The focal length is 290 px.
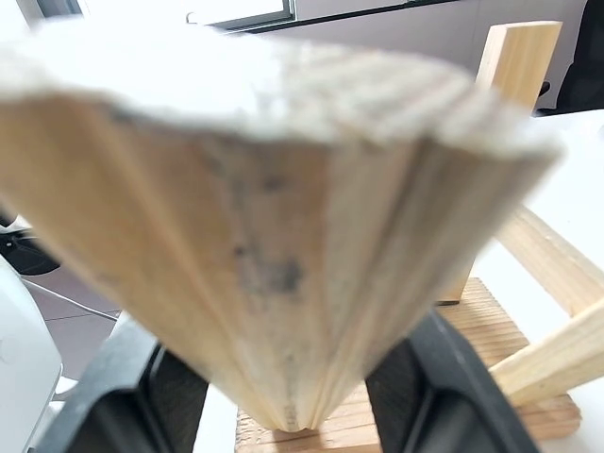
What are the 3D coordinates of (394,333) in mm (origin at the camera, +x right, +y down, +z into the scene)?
(22, 20, 63)

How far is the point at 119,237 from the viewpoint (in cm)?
4.4

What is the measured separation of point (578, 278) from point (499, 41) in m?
0.142

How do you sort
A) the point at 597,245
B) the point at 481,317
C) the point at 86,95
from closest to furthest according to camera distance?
the point at 86,95 → the point at 481,317 → the point at 597,245

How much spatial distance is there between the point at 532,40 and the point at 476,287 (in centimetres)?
19.9

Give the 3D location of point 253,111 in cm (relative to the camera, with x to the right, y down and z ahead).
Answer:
(-0.5, -1.7, 3.8)

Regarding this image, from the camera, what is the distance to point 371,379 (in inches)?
3.09

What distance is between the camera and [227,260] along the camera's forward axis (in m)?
0.044

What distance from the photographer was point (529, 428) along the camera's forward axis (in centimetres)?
18.9

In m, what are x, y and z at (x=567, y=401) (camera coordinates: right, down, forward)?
(0.193, 0.112, 0.199)

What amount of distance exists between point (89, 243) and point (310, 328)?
0.131 ft

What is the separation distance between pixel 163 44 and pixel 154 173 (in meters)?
0.026

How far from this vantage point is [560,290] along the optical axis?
0.485 feet

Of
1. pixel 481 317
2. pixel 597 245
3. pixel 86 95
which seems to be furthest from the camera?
pixel 597 245

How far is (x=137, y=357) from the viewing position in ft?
0.190

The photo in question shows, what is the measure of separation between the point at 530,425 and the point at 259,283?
0.248 meters

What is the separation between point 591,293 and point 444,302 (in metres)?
0.137

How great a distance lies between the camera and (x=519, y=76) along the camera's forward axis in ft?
0.571

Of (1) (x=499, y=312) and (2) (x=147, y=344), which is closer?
(2) (x=147, y=344)

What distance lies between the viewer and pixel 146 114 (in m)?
0.035

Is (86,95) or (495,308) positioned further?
(495,308)

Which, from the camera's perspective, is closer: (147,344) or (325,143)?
(325,143)

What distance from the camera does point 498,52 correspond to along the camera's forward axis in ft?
0.559
